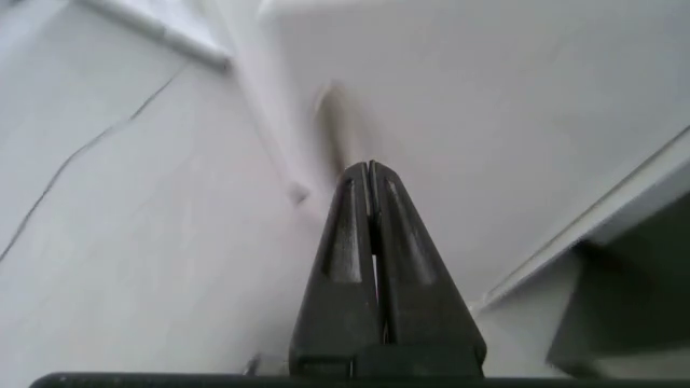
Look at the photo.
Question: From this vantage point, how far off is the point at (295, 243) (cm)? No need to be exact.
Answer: 93 centimeters

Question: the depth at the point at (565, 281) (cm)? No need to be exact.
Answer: 86 centimeters

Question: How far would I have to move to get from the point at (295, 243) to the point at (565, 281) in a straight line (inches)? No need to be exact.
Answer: 27 inches

